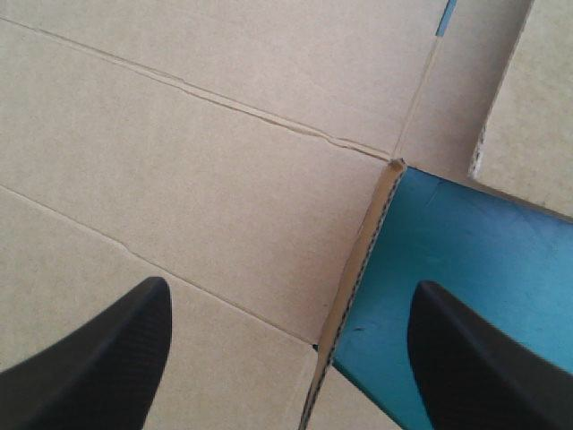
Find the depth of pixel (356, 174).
22 cm.
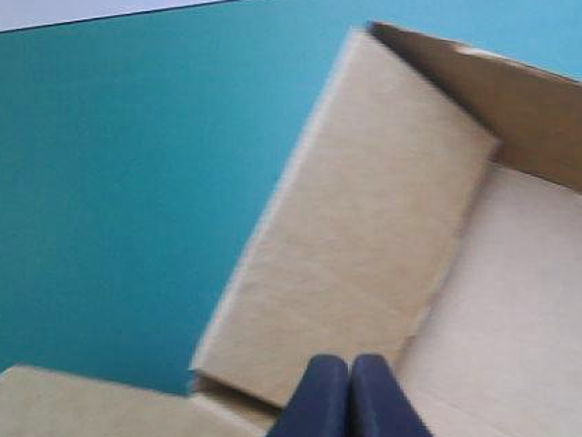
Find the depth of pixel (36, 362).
43 cm.
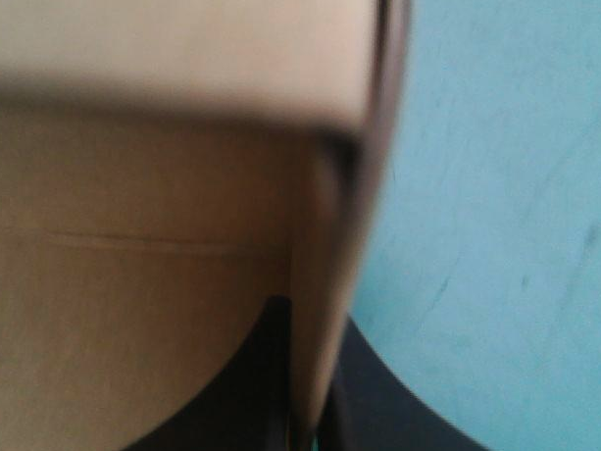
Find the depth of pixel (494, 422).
21 cm.
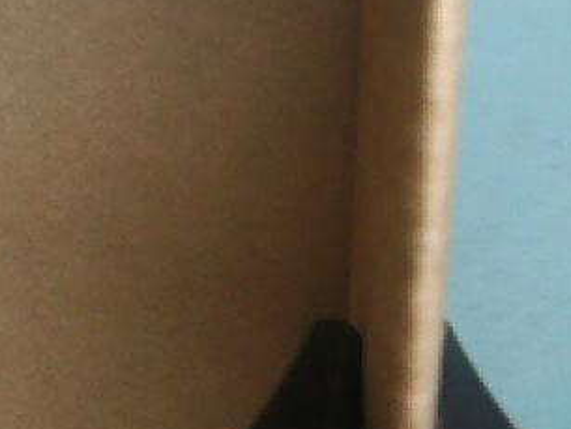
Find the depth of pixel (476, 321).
25 cm.
